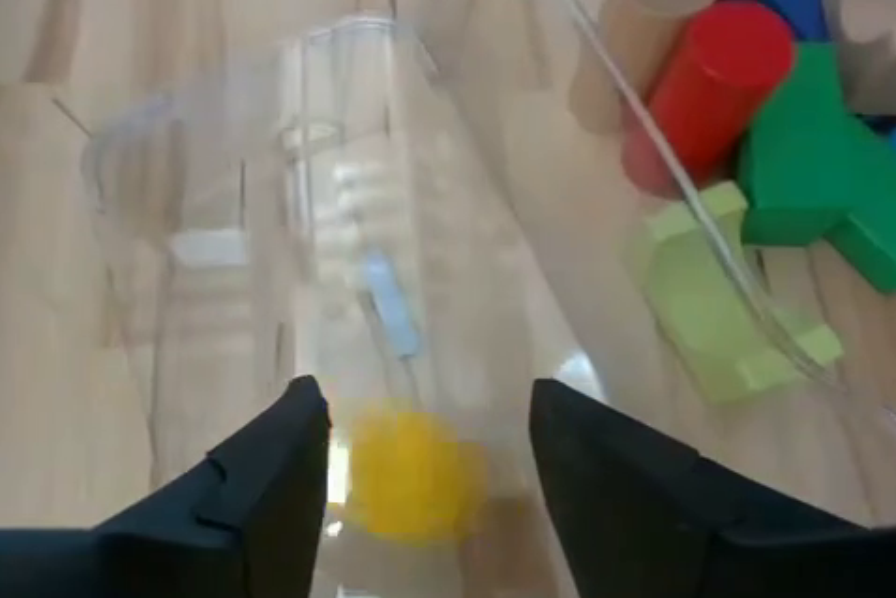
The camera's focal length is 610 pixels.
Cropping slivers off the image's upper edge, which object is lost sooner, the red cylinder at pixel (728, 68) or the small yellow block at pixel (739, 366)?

the red cylinder

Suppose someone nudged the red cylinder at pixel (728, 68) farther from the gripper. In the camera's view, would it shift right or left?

right

